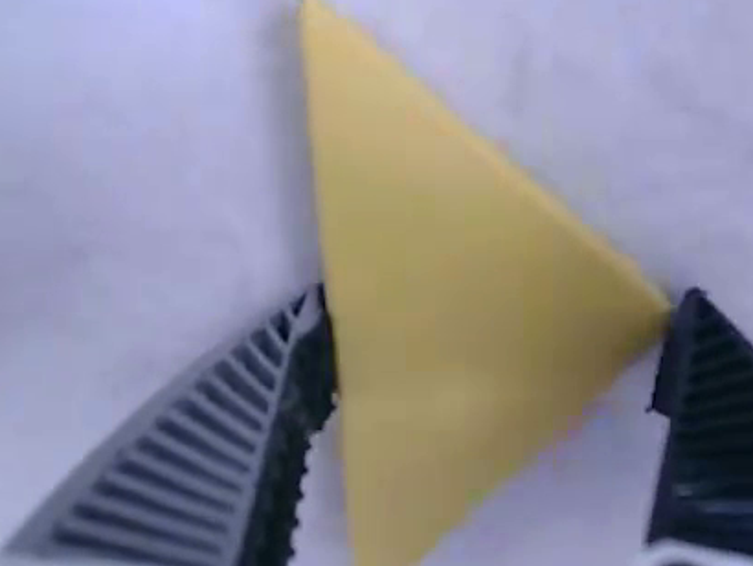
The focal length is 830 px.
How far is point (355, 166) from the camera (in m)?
0.112
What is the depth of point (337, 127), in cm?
11.1
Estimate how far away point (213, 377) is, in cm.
9.9
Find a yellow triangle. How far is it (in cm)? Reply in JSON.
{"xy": [485, 313], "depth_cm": 11.8}
